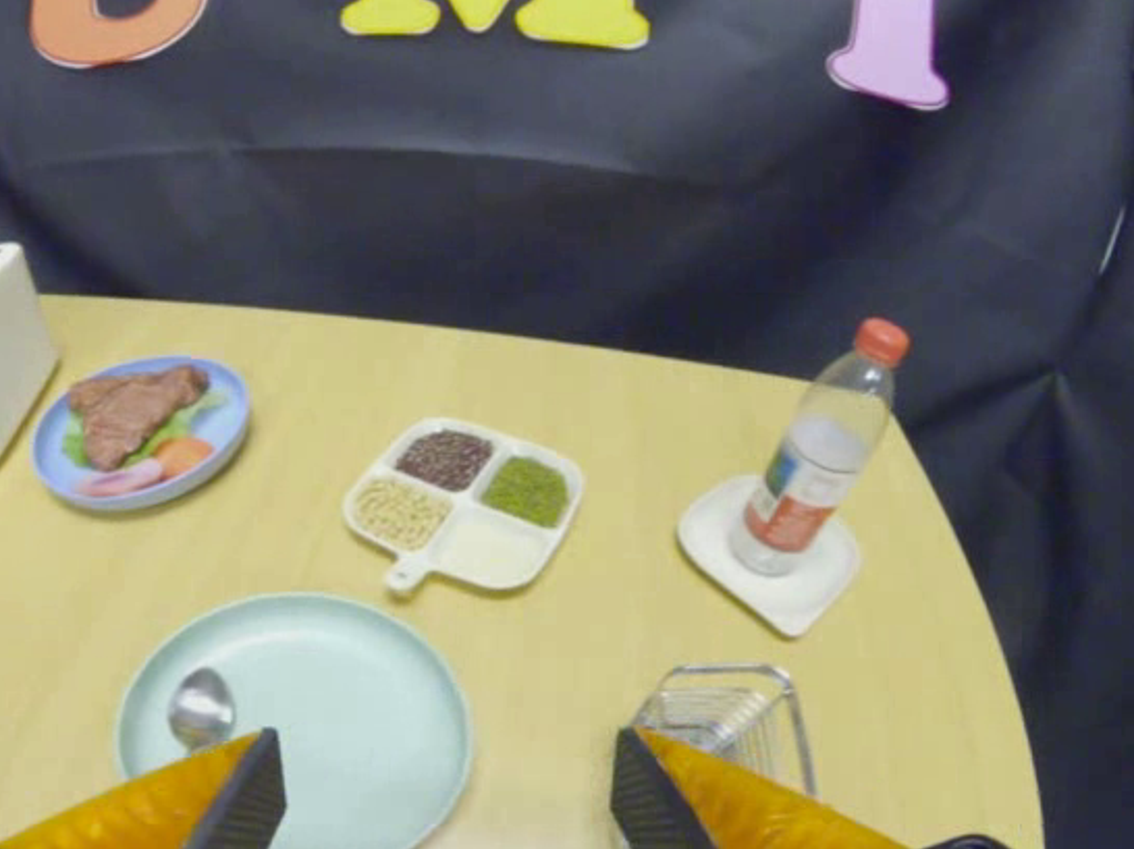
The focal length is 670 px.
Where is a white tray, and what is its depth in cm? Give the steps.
Position in the image: (489, 546)
Edge pixels: (356, 483), (560, 547)
Apparent span = sqrt((560 - 356)^2 + (547 - 483)^2) = 214 px
True span ≈ 16.2 cm
Distance from the camera = focal length * true span / apparent span = 670 * 16.2 / 214 = 50.7 cm
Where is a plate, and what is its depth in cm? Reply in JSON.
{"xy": [354, 713], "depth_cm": 35.7}
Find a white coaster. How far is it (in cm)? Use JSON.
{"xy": [709, 549], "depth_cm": 47.0}
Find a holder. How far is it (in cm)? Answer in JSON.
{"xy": [723, 717], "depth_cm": 33.8}
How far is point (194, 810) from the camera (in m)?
0.101
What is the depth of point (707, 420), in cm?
61.7
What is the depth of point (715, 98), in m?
0.598
